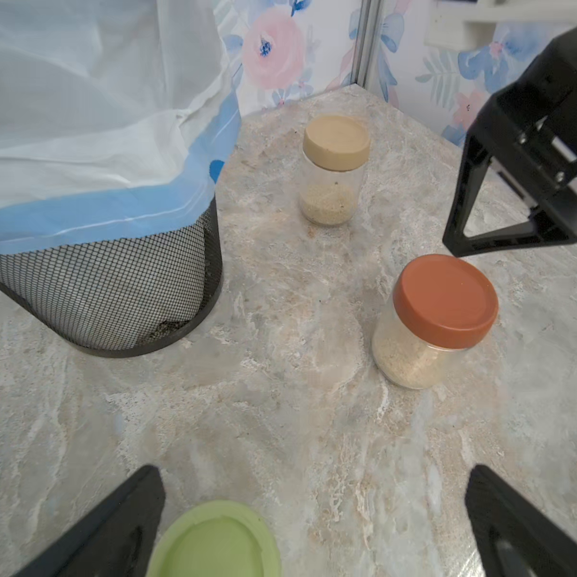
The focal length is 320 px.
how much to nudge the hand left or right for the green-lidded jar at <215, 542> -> 6.1 cm to the left
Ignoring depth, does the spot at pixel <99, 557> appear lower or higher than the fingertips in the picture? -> Lower
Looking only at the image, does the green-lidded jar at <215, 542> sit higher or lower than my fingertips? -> Lower
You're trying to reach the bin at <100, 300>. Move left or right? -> Left
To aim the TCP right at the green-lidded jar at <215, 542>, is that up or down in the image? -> Down
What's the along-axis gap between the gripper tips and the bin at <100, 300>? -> Around 17.0 cm
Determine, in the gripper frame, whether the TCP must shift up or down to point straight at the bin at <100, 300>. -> Down
